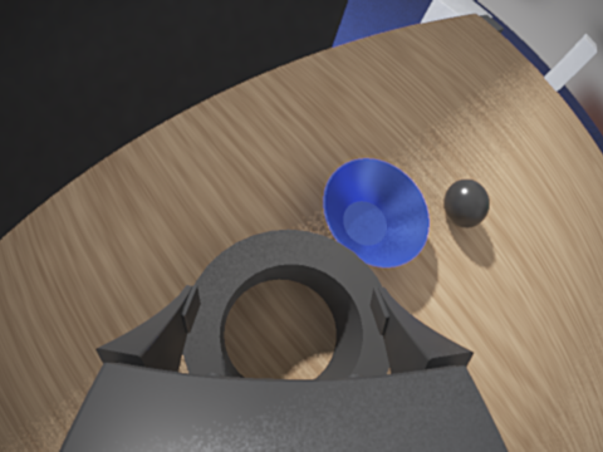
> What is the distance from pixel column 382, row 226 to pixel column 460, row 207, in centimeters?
6.8 cm
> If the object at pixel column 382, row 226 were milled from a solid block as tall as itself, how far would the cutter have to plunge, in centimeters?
2.7 cm
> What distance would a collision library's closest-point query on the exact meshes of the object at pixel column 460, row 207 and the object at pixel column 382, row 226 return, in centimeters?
3.3 cm
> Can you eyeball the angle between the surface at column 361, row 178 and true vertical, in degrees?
39 deg
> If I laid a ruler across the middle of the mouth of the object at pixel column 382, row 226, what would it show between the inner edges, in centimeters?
8.0 cm
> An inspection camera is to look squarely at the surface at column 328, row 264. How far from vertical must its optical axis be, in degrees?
1 deg
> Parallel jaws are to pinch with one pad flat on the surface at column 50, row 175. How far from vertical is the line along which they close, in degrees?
90 deg
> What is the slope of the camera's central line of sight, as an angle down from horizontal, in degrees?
67 deg
